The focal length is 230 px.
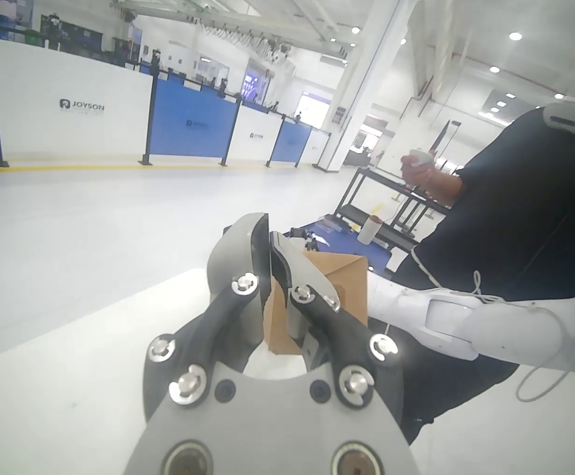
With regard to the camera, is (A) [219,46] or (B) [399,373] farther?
(A) [219,46]

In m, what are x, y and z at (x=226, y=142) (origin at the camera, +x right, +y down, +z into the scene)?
(-1.066, -1.650, 3.833)

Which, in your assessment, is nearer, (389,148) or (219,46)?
(219,46)

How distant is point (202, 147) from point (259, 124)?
1.276 m

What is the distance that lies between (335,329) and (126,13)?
655.5cm

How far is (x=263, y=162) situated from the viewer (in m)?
5.091

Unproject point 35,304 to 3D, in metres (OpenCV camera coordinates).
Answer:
(-1.358, 0.365, 1.053)

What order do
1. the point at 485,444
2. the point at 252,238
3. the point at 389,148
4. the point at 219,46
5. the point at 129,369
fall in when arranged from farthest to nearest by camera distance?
the point at 389,148 > the point at 219,46 > the point at 485,444 > the point at 129,369 > the point at 252,238

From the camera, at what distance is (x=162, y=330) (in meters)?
0.557

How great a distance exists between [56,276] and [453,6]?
755.9 cm

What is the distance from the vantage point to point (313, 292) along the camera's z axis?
0.096 meters

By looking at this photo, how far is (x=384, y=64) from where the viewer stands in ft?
15.764

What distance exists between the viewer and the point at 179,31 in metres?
4.464

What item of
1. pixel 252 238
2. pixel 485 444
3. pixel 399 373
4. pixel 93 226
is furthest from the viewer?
pixel 93 226

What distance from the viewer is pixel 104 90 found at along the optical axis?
2.174 m

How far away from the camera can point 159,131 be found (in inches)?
113.31

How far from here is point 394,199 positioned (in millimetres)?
5438

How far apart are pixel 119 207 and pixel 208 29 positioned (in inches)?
205.67

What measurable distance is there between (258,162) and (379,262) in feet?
14.597

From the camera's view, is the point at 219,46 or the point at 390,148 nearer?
the point at 219,46

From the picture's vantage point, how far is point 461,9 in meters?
4.185

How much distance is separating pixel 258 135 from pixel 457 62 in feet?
19.045

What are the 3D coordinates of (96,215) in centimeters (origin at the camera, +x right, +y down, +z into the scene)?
(-167.1, -19.4, 182.0)
